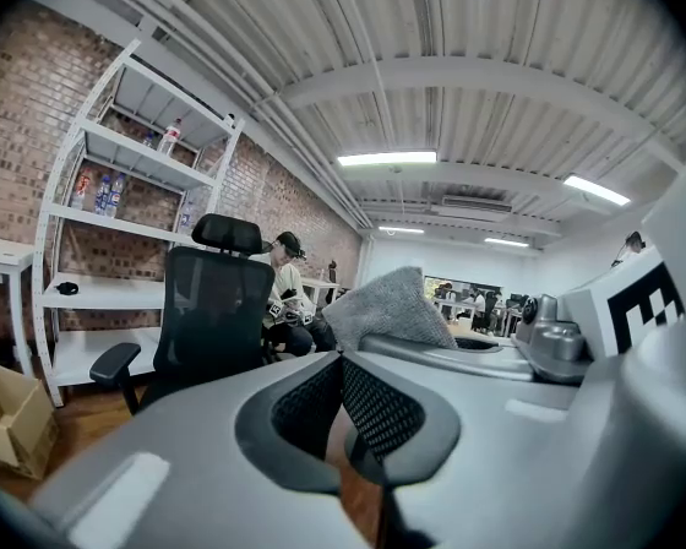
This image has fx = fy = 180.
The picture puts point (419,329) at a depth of 11.5 centimeters.
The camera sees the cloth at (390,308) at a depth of 12.5 centimeters.
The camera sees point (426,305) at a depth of 11.8 centimeters.
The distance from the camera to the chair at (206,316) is 69.3 centimeters.
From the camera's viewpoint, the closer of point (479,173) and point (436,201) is point (479,173).
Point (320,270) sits 414.6 centimeters from the camera.
